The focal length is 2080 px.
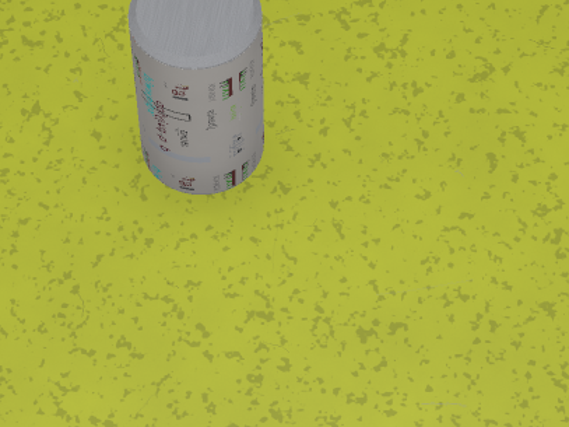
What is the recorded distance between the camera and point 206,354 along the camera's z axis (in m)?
1.061

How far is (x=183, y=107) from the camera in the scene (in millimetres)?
1039

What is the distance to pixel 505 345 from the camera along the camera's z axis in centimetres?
106.4

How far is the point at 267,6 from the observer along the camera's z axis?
3.867 feet

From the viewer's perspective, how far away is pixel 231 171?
109.5 cm

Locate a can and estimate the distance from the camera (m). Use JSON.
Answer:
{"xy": [199, 76], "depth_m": 1.016}

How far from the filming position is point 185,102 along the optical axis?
1035mm

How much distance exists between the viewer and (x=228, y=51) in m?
1.012

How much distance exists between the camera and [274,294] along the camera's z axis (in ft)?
3.541
